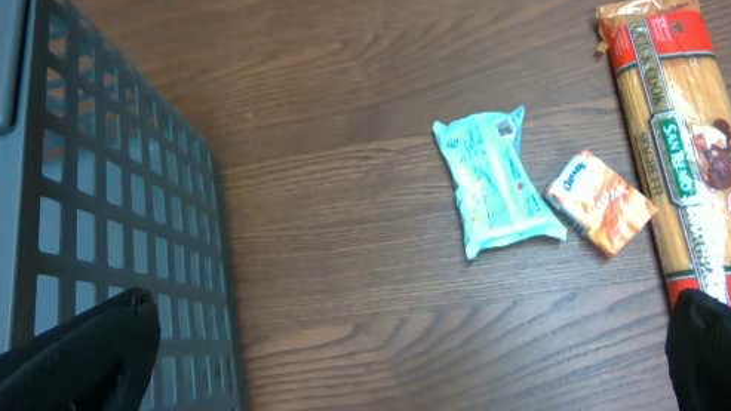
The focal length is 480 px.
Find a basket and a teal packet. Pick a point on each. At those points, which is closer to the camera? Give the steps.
Basket: pixel (74, 196), depth ≈ 23.6 cm
Teal packet: pixel (507, 215), depth ≈ 39.1 cm
Depths: 23.6 < 39.1
Closer to the camera: basket
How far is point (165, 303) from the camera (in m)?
0.293
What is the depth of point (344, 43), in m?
0.511
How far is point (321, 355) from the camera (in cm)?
40.3
